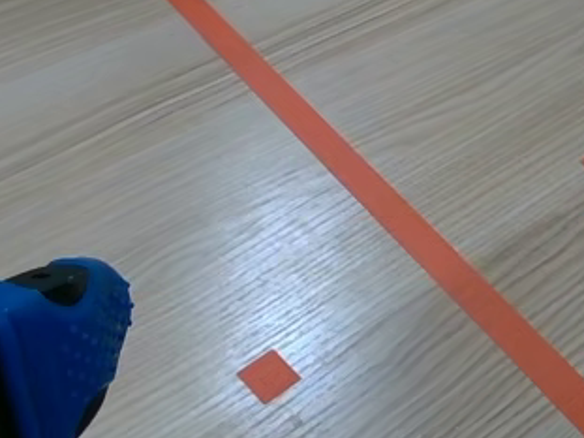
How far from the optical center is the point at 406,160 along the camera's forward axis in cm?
39.0

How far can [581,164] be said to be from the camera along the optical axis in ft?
1.26

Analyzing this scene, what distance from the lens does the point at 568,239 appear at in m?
0.36

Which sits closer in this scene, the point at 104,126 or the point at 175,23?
the point at 104,126

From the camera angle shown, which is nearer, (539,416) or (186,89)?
(539,416)

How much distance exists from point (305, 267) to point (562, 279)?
4.86 inches

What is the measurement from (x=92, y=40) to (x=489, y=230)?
0.26 m

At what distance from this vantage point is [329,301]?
34.2 cm

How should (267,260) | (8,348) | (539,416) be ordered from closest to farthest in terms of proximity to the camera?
1. (8,348)
2. (539,416)
3. (267,260)

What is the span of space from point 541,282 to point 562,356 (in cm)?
3.8

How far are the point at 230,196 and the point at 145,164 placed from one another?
1.96 inches

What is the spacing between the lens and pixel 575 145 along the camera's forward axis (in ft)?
1.29

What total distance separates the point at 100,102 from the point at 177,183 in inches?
2.94

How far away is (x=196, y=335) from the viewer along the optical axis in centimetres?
33.4

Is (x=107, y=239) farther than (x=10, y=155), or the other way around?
(x=10, y=155)

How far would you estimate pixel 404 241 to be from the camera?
361 millimetres

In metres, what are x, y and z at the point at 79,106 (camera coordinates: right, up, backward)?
(-0.116, 0.062, -0.419)

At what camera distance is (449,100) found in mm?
414

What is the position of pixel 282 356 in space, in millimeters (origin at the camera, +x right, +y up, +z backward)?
(-4, -61, -327)

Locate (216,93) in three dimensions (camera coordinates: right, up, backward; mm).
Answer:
(-41, 70, -423)

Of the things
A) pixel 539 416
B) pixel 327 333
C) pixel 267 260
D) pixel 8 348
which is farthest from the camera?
pixel 267 260

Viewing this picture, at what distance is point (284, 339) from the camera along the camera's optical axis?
1.086ft

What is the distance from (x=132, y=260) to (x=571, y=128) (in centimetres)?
24.4
